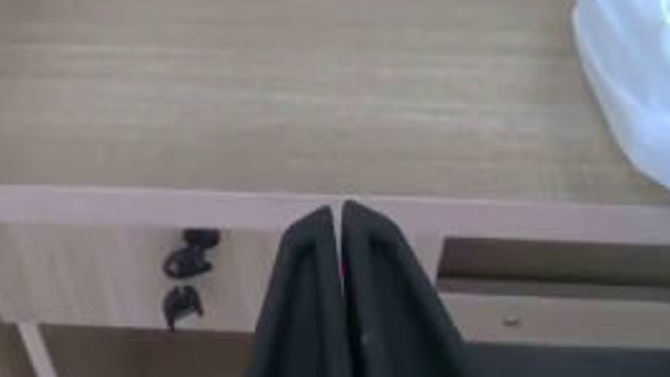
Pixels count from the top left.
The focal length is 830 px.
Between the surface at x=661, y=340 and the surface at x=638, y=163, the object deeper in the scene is the surface at x=661, y=340.
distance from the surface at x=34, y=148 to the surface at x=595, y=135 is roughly 30.5 centimetres
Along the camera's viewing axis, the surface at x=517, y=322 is 52.5 centimetres out.
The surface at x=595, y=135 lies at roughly 47.7 centimetres from the camera.
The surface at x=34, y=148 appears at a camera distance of 43.1 centimetres.
